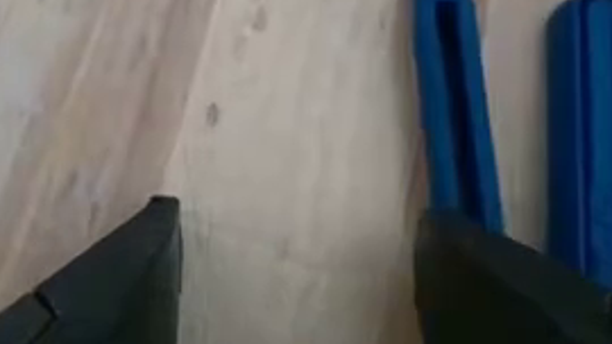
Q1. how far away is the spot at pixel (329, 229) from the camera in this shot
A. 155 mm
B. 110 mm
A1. B

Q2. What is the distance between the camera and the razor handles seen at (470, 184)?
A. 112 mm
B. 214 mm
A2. A

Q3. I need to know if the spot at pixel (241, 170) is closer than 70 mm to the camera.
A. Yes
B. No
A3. B

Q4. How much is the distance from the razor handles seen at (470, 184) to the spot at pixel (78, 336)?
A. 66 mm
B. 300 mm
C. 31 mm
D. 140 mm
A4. A

